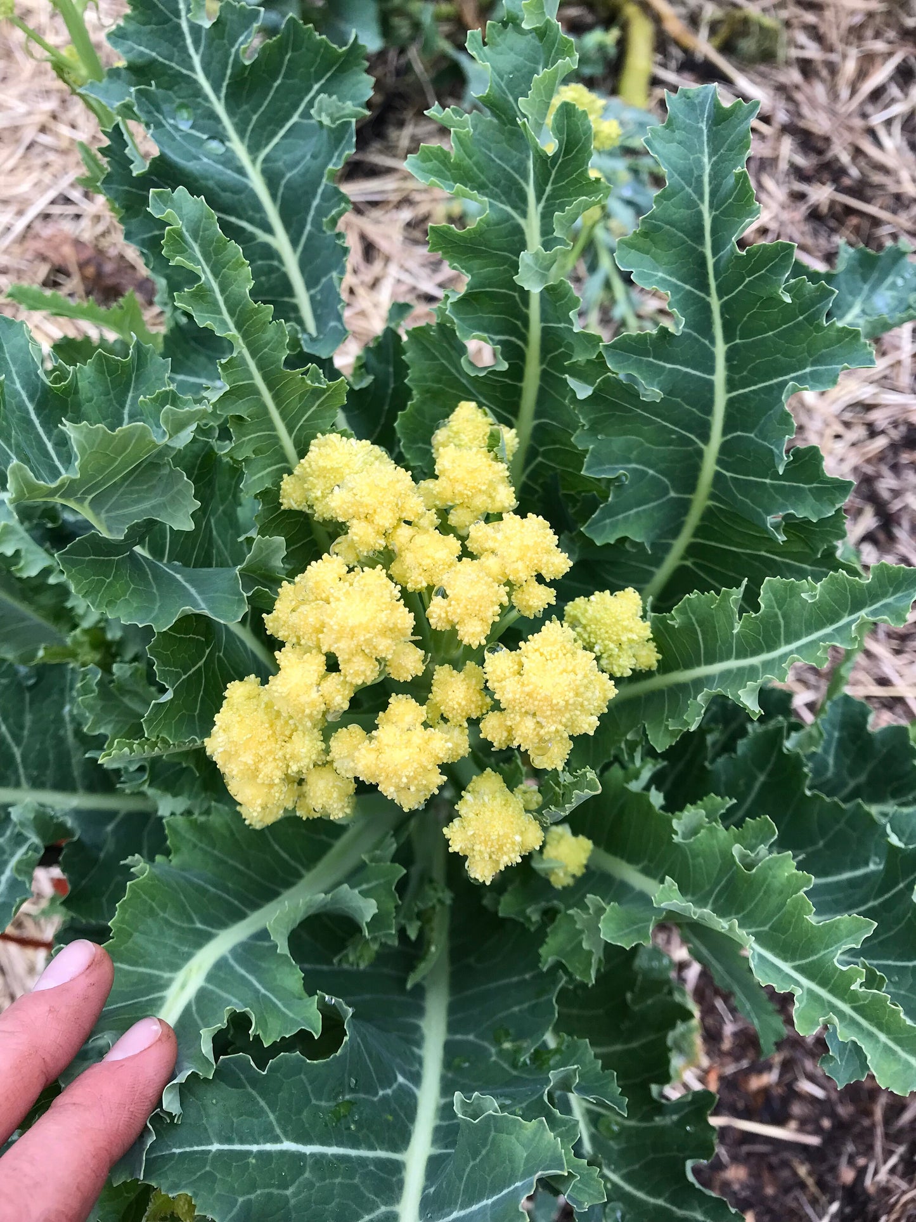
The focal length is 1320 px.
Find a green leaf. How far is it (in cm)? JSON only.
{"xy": [710, 361], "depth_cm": 31.8}
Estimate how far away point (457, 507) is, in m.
0.307
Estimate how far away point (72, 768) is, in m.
0.350
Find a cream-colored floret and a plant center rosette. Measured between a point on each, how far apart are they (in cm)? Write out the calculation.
Cream-colored floret: at (347, 619), depth ≈ 28.0 cm
Plant center rosette: at (426, 652), depth ≈ 31.6 cm
Offset across the image ≈ 1.8 cm
Depth offset = 31.6 − 28.0 = 3.6 cm
Straight-line distance = √(offset across the image² + depth offset²) = √(1.8² + 3.6²) = 4.0 cm
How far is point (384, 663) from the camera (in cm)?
29.6
